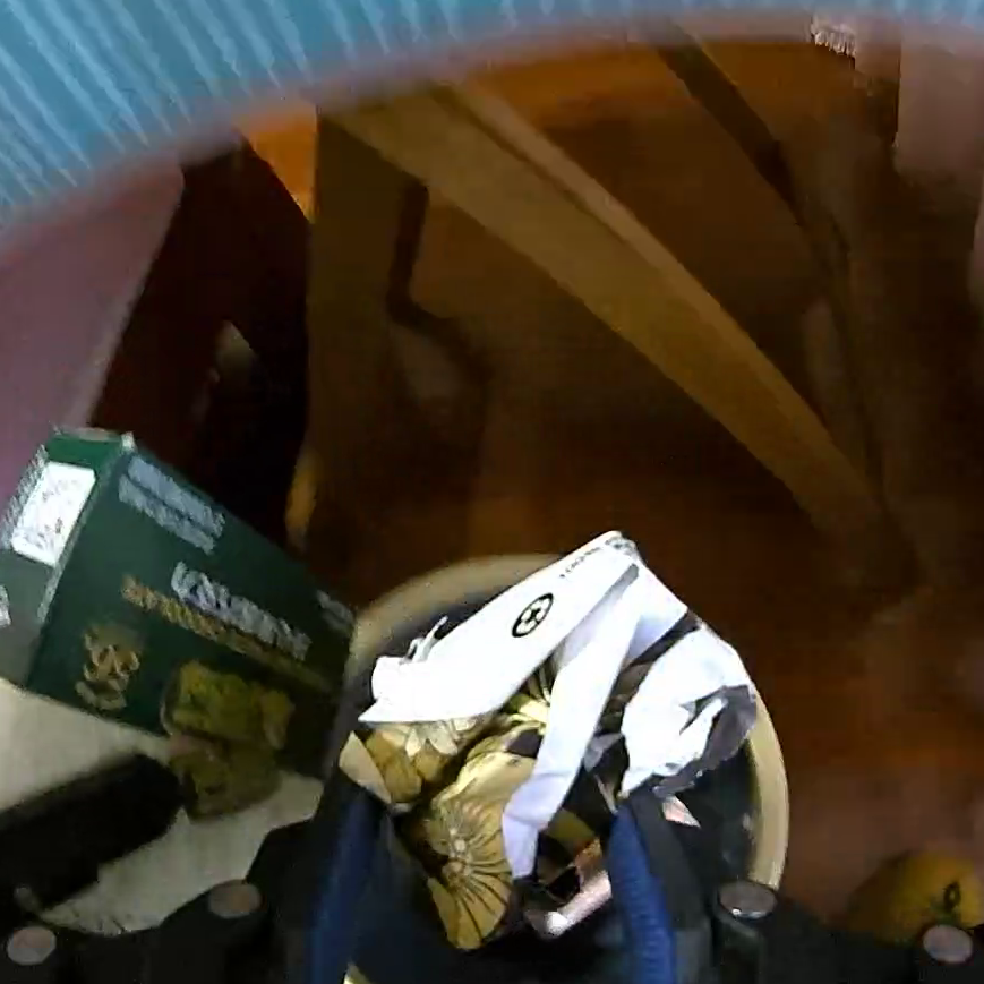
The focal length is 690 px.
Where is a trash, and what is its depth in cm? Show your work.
Position in the image: (506, 738)
Endpoints: (399, 837), (719, 638)
Span in pixels = sqrt((719 - 399)^2 + (837 - 638)^2) = 377 px
Physical span: about 5.7 cm
Depth = focal length * physical span / span in pixels = 690 * 5.7 / 377 = 10.4 cm
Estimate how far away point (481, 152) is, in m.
0.20
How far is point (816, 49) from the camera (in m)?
0.75
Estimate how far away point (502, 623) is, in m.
0.10
